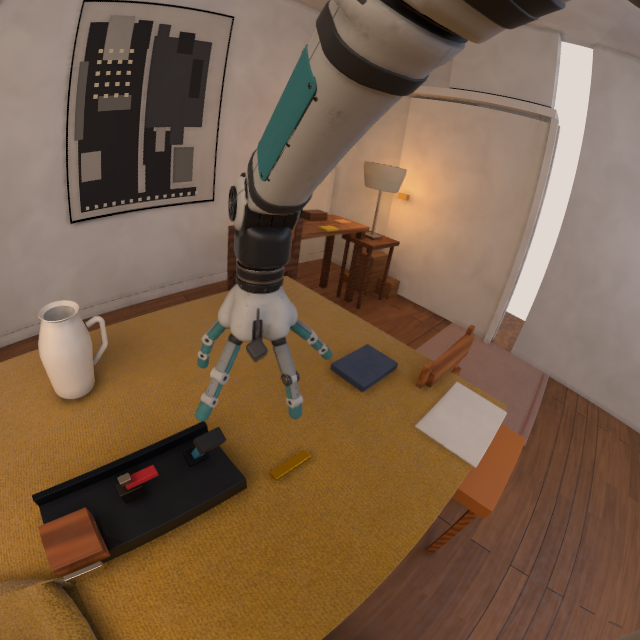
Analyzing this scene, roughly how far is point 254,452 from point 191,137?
2508 millimetres

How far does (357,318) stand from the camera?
4.063 ft

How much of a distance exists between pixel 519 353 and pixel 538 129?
200.3 centimetres

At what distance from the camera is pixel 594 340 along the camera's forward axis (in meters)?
2.006

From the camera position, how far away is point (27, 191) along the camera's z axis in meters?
1.440

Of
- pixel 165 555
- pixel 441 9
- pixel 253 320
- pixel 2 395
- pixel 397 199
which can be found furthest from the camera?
pixel 397 199

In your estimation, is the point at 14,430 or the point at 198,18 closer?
the point at 14,430

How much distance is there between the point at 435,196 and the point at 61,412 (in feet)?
10.065

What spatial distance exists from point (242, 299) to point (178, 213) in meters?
2.543

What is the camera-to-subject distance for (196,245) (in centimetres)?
274.6

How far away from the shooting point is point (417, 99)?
245.5 centimetres

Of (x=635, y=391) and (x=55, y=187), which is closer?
(x=55, y=187)

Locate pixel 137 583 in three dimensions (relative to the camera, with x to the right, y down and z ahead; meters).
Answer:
(-0.312, 0.450, 0.347)

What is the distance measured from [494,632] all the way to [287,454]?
127.9 cm

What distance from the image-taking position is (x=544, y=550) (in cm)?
103.1

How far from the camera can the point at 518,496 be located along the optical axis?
134.4 centimetres

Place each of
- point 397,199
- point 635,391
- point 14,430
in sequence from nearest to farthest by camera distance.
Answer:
point 14,430 < point 635,391 < point 397,199

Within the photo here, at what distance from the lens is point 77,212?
1.790 meters

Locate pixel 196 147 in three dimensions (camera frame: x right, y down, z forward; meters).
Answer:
(-1.026, -1.433, 2.241)

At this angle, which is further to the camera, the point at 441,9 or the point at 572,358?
the point at 572,358

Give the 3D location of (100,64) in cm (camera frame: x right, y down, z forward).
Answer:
(-153.2, -178.3, 132.4)

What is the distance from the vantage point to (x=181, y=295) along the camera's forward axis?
9.051 ft

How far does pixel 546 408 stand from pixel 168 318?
2616 millimetres
